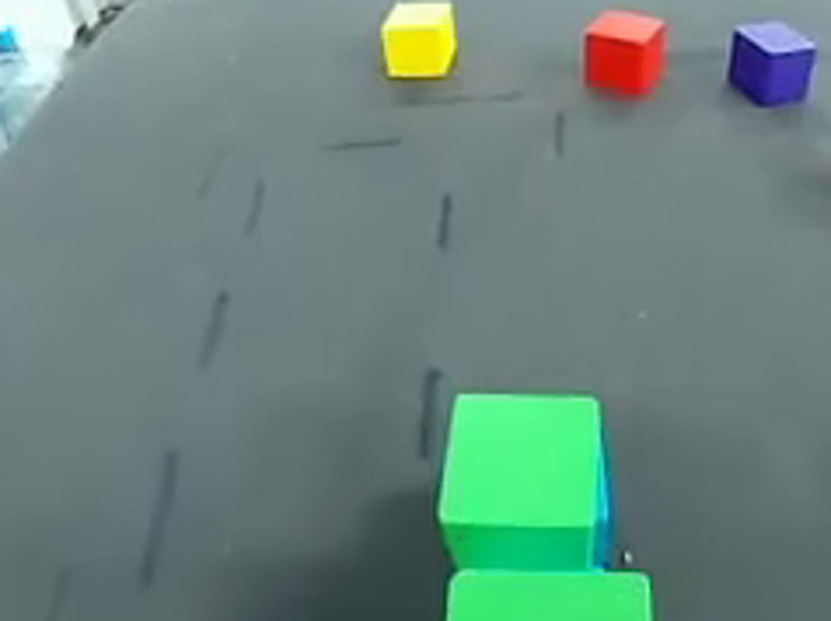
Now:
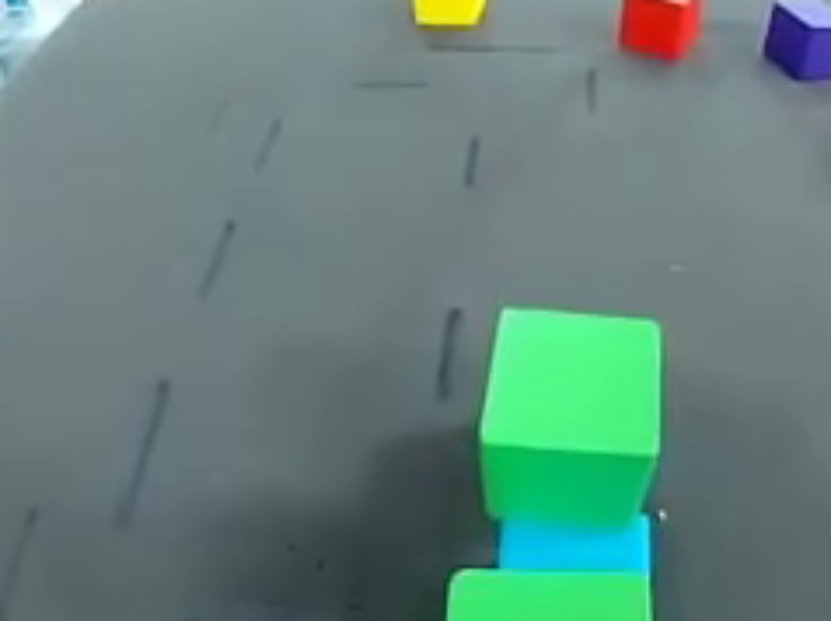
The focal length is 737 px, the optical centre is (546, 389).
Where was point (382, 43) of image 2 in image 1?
[357, 99]
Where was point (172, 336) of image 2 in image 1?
[176, 405]
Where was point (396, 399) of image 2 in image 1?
[384, 454]
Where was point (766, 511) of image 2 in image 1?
[729, 543]
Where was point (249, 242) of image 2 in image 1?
[241, 309]
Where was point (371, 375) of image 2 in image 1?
[360, 434]
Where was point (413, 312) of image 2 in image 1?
[396, 371]
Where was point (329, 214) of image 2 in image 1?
[314, 278]
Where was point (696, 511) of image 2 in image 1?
[662, 547]
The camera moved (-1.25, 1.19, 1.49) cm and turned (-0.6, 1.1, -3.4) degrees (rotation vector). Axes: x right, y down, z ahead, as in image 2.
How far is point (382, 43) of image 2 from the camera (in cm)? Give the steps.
Same point in image 1: (357, 99)
Lens distortion: too large to triangulate
Depth by eye ~ 32.0 cm
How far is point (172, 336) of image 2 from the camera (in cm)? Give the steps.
Same point in image 1: (176, 405)
Lens distortion: too large to triangulate
Depth by eye ~ 20.8 cm
